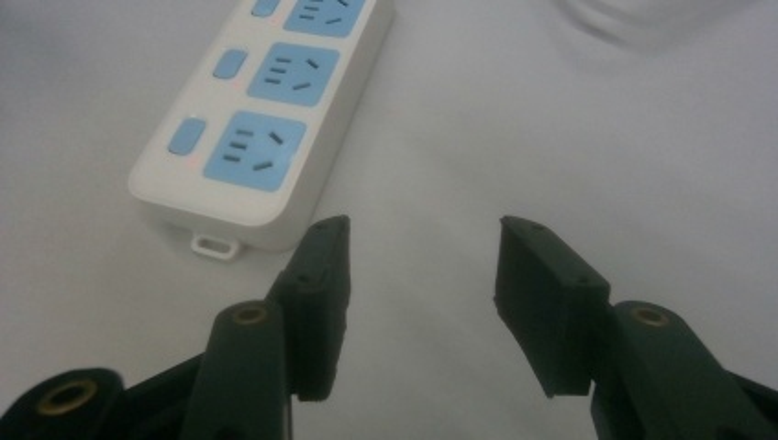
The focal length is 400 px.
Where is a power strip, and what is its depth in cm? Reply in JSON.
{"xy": [230, 171], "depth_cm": 15.8}
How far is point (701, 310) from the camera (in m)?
0.15
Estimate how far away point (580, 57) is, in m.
0.21
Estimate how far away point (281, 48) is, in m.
0.19
